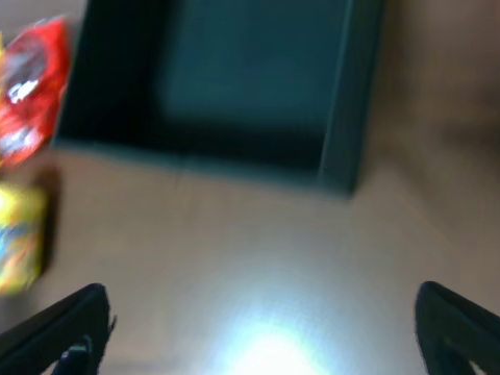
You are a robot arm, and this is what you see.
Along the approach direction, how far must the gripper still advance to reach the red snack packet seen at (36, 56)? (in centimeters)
28
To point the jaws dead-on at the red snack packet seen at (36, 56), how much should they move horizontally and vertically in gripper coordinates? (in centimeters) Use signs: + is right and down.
-22, -5
